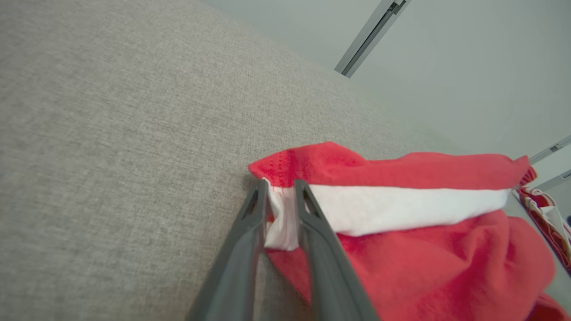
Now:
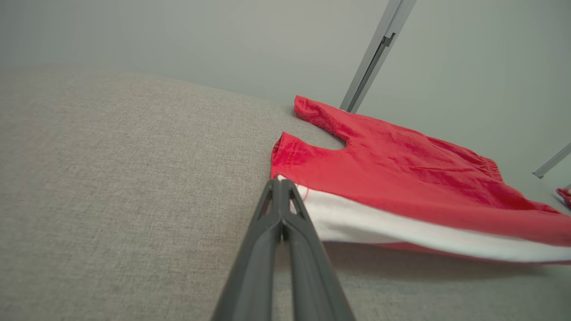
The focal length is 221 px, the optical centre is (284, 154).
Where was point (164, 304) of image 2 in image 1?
[81, 174]
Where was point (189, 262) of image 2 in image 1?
[125, 140]
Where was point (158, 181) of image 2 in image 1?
[106, 55]
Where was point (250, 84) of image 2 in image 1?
[243, 17]
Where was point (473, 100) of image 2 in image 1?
[460, 92]
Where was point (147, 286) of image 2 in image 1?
[63, 152]
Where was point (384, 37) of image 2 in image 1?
[394, 3]
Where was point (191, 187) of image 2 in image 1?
[146, 71]
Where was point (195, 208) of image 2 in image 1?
[146, 92]
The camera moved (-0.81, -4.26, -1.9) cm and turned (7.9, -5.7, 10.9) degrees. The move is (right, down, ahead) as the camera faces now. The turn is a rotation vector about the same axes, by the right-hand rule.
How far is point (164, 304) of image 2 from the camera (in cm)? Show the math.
Match in image 1: (81, 174)
Lens distortion: too large to triangulate
Depth by eye ≈ 11.1 cm
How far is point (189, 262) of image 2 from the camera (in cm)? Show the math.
Match in image 1: (125, 140)
Lens distortion: small
With the camera's turn undone = (125, 140) rotated by (-7.9, 5.7, -10.9) degrees = (158, 197)
Disparity in y = 197 - 262 = -65 px
Pixels from centre = 197 - 154 = 43 px
Depth = (focal length · move down - pixels from centre · move ahead) / disparity = (221 · (-4.26) - 43 · (-1.9)) / (-65) = (-941.46 - (-81.7)) / (-65) = -859.76 / (-65) = 13.2 cm
